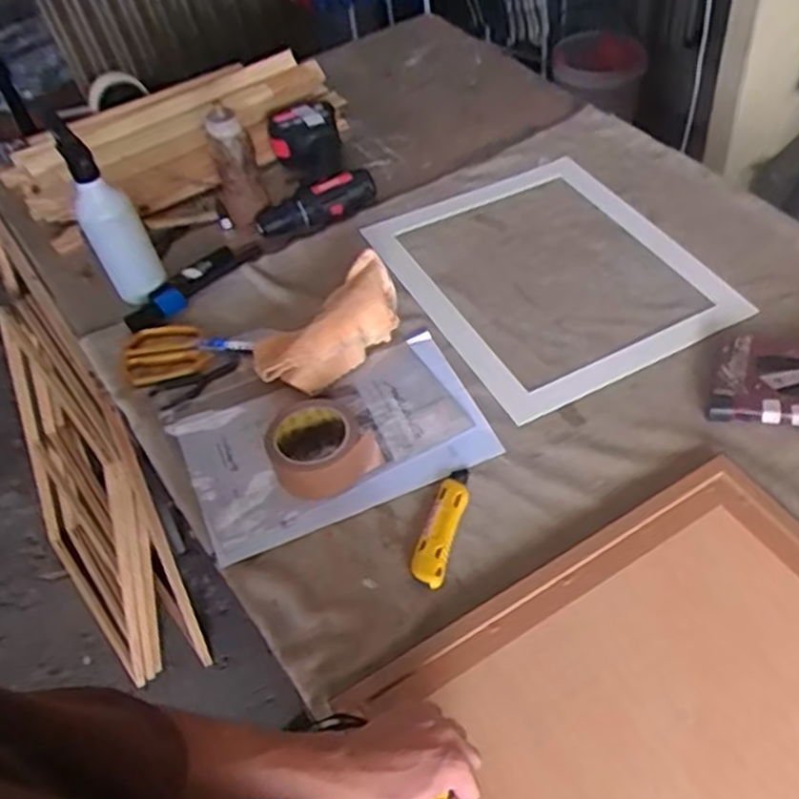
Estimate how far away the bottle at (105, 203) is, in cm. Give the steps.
Edge pixels: (51, 112), (146, 301)
Real span parallel to the image plane ≈ 26.8 cm
Span in the image = sqrt((146 - 51)^2 + (301 - 112)^2) = 212 px
Focal length ≈ 760 px
Depth = focal length * real span / span in the image = 760 * 26.8 / 212 = 96.1 cm
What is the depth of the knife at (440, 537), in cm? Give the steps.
Edge pixels: (462, 469), (427, 588)
Real span parallel to the image plane ≈ 13.1 cm
Span in the image = sqrt((462 - 427)^2 + (588 - 469)^2) = 124 px
Depth = focal length * real span / span in the image = 760 * 13.1 / 124 = 80.3 cm
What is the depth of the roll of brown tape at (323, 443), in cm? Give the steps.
Edge pixels: (277, 480), (373, 432)
Real span parallel to the image plane ≈ 11.9 cm
Span in the image = sqrt((373 - 277)^2 + (480 - 432)^2) = 107 px
Depth = focal length * real span / span in the image = 760 * 11.9 / 107 = 84.5 cm
